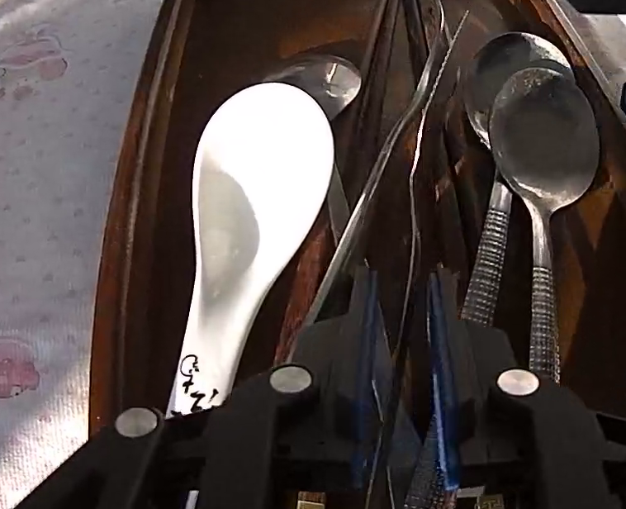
Give me the direct distance from point 277,380 to point 501,149. Give it in inches. No need to be exact.
around 4 inches

what is distance of point 535,47 to the camera
Give it in inches. No need to be exact.
around 7 inches

What depth would a depth sensor at the camera report for point 501,149, in inches? No need to be exact.
around 6 inches

How far off is point 625,135 from whoever took this picture, in inches? No need to be exact.
around 6 inches

What distance is point 277,380 from the camera at, in inches? No need to be exact.
around 3 inches

